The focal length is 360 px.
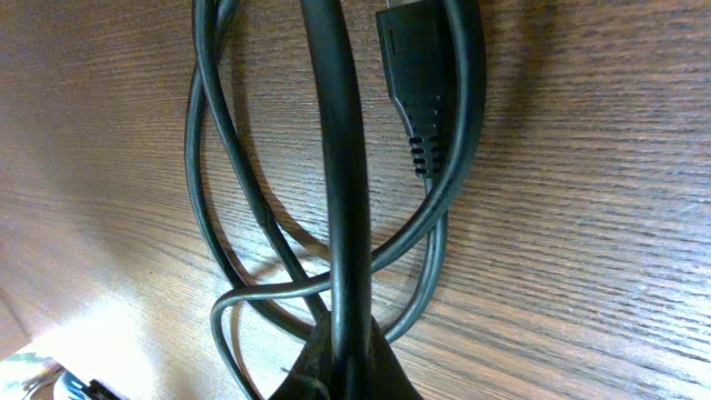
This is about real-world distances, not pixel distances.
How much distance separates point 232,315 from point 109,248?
12.8 centimetres

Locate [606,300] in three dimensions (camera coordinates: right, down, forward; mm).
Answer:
(62, 25, 87)

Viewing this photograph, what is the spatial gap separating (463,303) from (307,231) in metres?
0.059

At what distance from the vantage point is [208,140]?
0.142 meters

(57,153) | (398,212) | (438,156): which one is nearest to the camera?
(438,156)

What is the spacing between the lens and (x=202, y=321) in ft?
0.739

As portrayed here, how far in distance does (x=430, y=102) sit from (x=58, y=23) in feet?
0.600

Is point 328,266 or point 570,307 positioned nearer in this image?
point 570,307

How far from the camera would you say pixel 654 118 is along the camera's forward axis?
6.7 cm

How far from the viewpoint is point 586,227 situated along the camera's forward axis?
82mm

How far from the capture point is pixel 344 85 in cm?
5.7

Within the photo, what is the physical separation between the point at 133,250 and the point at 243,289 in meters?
0.116

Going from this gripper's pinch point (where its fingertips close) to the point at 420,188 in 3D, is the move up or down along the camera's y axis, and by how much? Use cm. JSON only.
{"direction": "up", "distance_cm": 3.8}

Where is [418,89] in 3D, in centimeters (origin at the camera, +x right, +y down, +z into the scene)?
(1.5, -2.5, 8.2)

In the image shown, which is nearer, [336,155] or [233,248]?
[336,155]

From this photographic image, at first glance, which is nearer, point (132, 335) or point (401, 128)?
point (401, 128)

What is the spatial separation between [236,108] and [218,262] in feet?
0.266

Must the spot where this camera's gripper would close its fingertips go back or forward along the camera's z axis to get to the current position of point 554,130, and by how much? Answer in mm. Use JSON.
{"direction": "back", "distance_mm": 18}

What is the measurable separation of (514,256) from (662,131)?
0.137ft

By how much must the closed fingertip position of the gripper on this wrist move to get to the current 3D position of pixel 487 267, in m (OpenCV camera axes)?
(0.038, -0.016, 0.006)

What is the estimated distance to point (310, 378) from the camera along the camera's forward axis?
0.060 m

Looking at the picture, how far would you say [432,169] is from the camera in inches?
3.50

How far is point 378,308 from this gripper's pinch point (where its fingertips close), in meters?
0.037

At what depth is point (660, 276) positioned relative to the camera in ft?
0.257

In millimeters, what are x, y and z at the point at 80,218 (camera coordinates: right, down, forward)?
(-200, 14, 262)

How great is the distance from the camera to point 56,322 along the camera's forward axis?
0.517 metres

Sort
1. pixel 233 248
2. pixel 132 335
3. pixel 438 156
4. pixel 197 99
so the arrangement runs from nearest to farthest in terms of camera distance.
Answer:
pixel 438 156, pixel 197 99, pixel 233 248, pixel 132 335
